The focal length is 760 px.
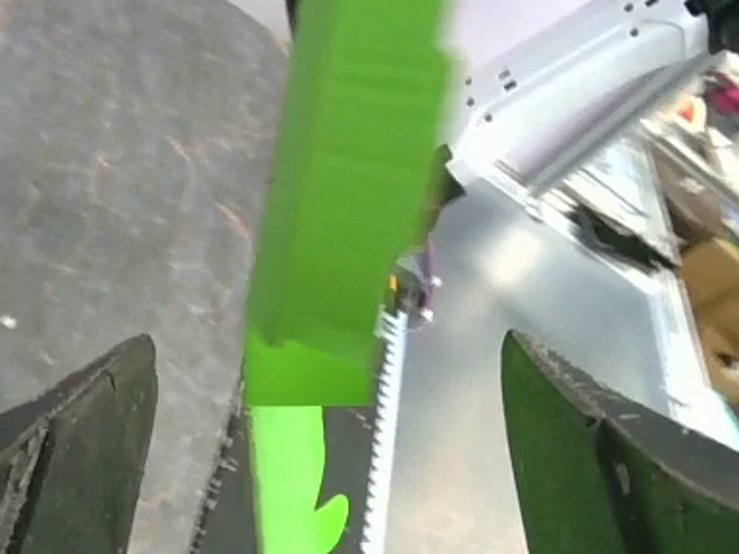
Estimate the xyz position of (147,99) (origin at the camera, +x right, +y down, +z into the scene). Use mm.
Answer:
(-184, -147, 611)

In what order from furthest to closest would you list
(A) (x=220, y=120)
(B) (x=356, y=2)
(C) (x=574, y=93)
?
(A) (x=220, y=120) → (C) (x=574, y=93) → (B) (x=356, y=2)

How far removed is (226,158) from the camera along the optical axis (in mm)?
635

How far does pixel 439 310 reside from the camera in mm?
701

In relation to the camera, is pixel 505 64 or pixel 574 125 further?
pixel 574 125

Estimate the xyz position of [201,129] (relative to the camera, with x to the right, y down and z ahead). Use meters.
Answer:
(-0.143, -0.125, 0.632)

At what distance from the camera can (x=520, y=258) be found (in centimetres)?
84.0

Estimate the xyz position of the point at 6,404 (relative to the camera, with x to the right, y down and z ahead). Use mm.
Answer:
(-201, 71, 411)

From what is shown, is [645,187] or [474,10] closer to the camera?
[474,10]

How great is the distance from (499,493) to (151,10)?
0.522 meters

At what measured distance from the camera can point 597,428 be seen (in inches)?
3.85

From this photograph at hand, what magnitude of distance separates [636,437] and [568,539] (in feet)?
0.077

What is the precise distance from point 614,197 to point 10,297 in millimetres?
872

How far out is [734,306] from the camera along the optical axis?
266.0cm

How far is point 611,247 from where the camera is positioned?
0.993 meters

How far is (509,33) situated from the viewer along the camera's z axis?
80.9 cm

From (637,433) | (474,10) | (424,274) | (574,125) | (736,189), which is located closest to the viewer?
(637,433)

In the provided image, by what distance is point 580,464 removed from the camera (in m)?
0.103

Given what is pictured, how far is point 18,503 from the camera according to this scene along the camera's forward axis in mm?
83

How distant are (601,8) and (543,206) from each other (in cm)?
44.8

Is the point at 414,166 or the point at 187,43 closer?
the point at 414,166

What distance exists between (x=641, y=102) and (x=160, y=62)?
1.696 ft

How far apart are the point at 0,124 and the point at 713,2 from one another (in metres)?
0.476
